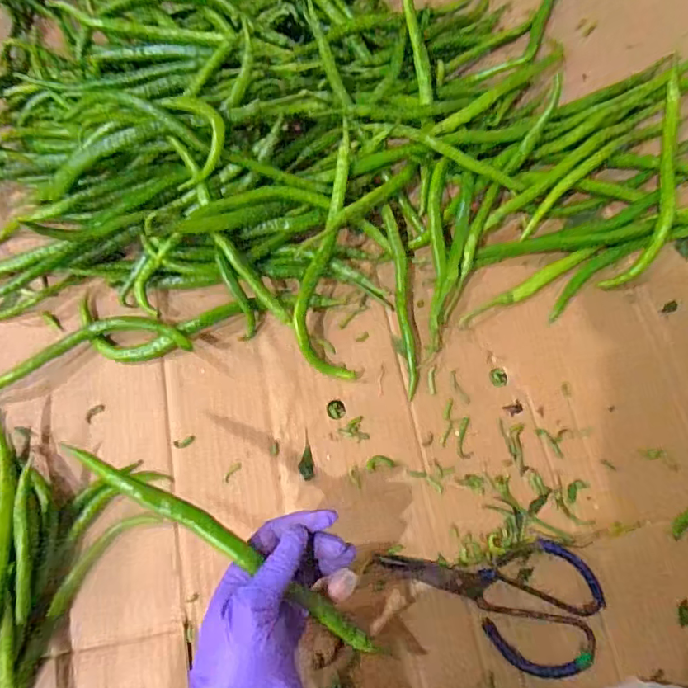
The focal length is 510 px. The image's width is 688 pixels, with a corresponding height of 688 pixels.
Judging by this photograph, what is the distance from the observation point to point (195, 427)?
0.489 m

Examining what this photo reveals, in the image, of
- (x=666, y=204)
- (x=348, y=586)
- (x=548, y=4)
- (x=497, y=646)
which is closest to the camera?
(x=348, y=586)

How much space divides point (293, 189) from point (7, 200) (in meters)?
0.327

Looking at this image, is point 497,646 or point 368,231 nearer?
point 497,646

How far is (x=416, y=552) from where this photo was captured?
44.7 centimetres

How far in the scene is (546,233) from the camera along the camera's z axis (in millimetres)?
565

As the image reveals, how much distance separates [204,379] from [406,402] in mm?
199

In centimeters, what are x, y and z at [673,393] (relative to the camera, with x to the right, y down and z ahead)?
(32.1, 4.9, 49.9)

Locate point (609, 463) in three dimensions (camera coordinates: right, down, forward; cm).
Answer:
(24.7, 11.1, 47.7)

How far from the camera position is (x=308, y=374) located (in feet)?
1.664

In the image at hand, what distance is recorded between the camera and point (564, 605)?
0.430m

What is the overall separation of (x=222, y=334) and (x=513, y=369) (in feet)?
0.967

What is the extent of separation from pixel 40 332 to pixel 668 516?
2.040 ft

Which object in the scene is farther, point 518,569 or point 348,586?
point 518,569

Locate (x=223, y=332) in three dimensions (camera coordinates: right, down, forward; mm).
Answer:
(-122, -12, 521)

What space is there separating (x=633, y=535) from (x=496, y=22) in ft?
2.041

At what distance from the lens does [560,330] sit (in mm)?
524

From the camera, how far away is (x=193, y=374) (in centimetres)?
50.6

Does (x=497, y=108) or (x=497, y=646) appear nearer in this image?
(x=497, y=646)

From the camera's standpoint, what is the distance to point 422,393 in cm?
49.8

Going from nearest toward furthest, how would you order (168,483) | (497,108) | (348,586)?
(348,586) → (168,483) → (497,108)

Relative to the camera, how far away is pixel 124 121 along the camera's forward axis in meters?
0.502

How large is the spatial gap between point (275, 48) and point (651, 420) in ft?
1.758
